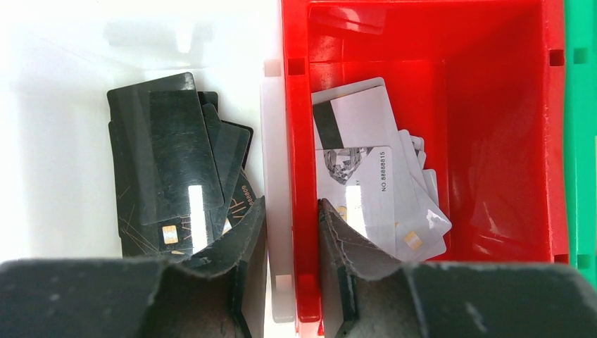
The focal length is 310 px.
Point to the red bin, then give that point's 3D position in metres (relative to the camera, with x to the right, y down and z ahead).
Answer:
(493, 105), at (0.106, -0.035, 0.163)

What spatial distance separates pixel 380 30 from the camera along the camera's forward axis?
0.161 m

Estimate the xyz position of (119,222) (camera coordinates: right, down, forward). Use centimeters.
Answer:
(-11.1, 3.3, 18.9)

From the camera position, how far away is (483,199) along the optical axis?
0.576 ft

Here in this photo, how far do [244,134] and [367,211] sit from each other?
0.091 meters

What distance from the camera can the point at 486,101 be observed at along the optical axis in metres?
0.168

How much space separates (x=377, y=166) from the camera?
0.195 metres

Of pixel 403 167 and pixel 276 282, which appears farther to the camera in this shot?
pixel 403 167

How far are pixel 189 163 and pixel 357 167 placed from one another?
4.13 inches

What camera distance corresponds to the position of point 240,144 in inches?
7.42

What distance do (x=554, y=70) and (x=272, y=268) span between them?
0.491ft

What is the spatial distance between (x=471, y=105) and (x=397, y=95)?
4.5 cm

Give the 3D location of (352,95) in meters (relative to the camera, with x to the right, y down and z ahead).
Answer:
(0.035, -0.048, 0.194)

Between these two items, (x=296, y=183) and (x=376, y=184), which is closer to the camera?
(x=296, y=183)

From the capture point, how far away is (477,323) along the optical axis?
0.098ft

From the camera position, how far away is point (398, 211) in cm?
19.6

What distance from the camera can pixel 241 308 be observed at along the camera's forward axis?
0.064 metres

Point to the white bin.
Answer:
(43, 141)

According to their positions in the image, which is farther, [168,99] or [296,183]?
[168,99]
